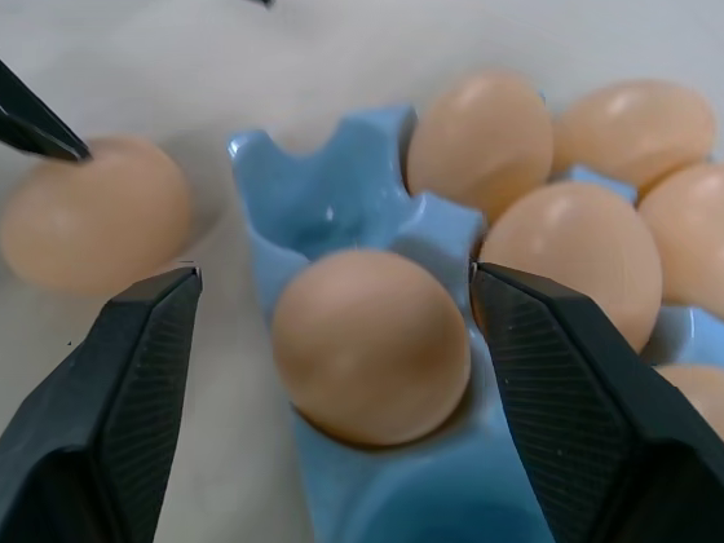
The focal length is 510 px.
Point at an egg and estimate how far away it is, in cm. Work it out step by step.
Pixel: (369, 332)
Opposite edges: (357, 251), (384, 445)
Size in pixels = √((384 - 357)² + (445 - 251)²) = 196 px
Actual size ≈ 3.7 cm
Distance = focal length · actual size / size in pixels = 510 · 3.7 / 196 = 9.6 cm
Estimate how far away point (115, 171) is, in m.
0.129
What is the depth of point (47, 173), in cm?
12.7
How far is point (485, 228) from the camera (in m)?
0.131
